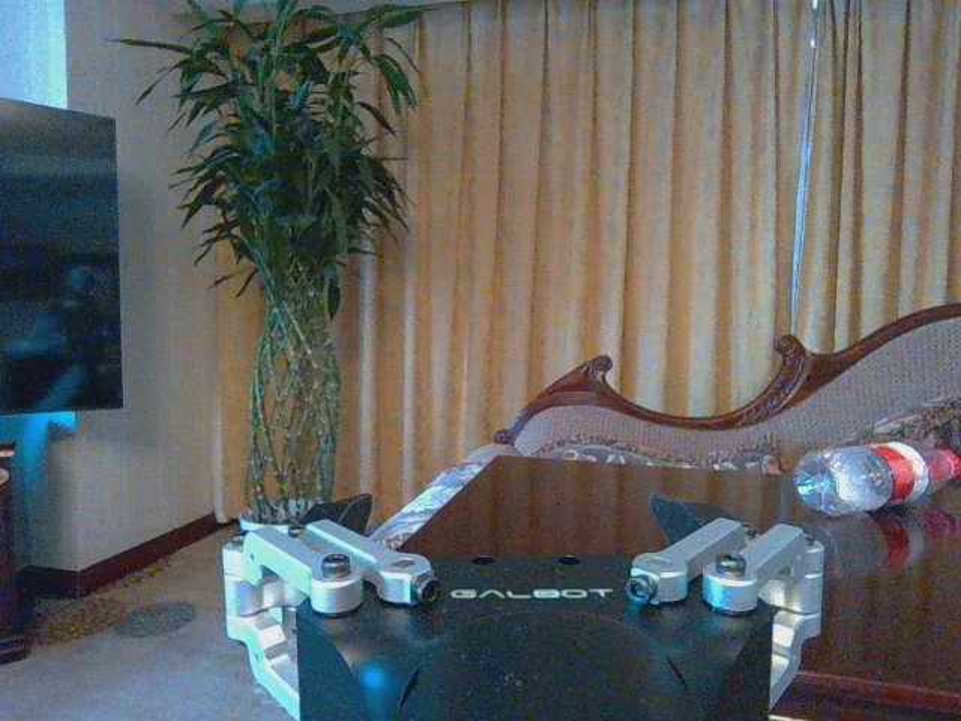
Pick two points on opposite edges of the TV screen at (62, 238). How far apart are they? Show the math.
True size ~ 93.2 cm
Edges: (62, 110), (62, 409)
Apparent size = 409 - 110 = 299 px
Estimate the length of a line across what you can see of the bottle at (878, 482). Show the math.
True size ~ 6.4 cm
Edges: (874, 443), (881, 509)
Apparent size = sqrt((881 - 874)**2 + (509 - 443)**2) = 66 px
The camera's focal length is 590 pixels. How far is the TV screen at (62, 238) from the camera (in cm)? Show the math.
Depth = focal length * true size / apparent size = 590 * 93.2 / 299 = 183.9 cm
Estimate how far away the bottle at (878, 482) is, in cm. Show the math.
Depth = focal length * true size / apparent size = 590 * 6.4 / 66 = 57.2 cm
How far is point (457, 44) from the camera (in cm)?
248.5
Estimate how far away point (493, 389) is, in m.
2.561
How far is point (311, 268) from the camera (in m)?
1.973
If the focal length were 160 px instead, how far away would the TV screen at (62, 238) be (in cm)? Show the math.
Depth = focal length * true size / apparent size = 160 * 93.2 / 299 = 49.9 cm
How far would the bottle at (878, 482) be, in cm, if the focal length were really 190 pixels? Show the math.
Depth = focal length * true size / apparent size = 190 * 6.4 / 66 = 18.4 cm
